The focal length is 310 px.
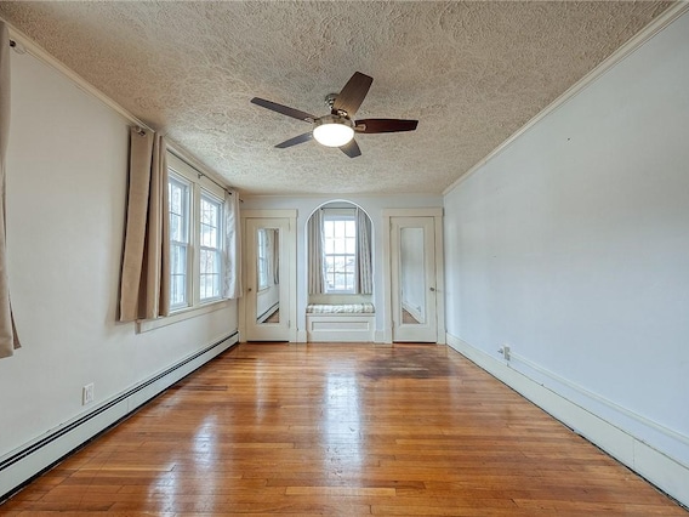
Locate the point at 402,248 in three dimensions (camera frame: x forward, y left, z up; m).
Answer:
(5.09, -0.92, 0.17)

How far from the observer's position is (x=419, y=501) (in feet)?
5.17

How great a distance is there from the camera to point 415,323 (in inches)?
198

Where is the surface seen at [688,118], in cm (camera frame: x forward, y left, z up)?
(158, -166, 68)

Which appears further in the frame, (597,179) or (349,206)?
(349,206)

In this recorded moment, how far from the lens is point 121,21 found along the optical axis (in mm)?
1506

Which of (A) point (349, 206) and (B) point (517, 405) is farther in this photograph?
(A) point (349, 206)

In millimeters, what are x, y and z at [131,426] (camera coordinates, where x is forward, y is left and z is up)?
(2234, 1584, -1247)

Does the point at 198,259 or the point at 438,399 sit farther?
the point at 198,259

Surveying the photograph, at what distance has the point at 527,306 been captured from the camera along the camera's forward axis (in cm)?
286

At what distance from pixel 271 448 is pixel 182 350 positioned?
182 cm

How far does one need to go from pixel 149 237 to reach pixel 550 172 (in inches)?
129

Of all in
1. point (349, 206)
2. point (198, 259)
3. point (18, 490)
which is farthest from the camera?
point (349, 206)

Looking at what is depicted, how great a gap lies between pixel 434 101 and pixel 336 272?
4424mm

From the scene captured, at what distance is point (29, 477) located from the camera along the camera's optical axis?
1612mm

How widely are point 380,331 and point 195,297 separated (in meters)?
2.79

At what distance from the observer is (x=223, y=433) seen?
217cm

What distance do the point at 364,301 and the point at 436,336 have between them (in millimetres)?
1735

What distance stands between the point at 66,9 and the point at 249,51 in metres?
0.85

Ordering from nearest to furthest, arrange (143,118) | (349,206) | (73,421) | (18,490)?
(18,490) < (73,421) < (143,118) < (349,206)

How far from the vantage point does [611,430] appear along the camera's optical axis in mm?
1998

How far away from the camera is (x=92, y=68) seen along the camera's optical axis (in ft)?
6.11

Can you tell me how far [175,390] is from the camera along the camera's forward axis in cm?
294
